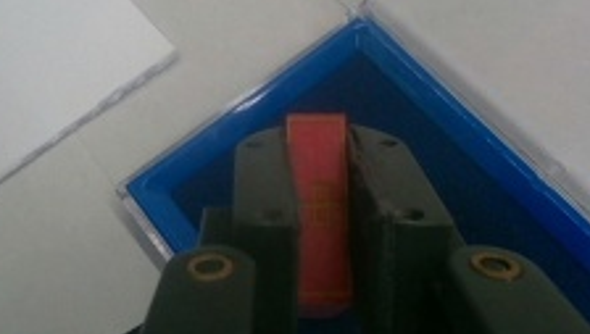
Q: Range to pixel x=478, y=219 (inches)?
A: 5.6
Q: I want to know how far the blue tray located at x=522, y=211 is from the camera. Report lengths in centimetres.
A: 14.4
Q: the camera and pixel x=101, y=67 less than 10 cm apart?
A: no
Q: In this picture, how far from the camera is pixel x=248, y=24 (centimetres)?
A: 18.2
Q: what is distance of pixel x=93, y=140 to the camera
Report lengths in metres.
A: 0.167
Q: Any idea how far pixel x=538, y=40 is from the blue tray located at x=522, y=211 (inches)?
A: 2.5
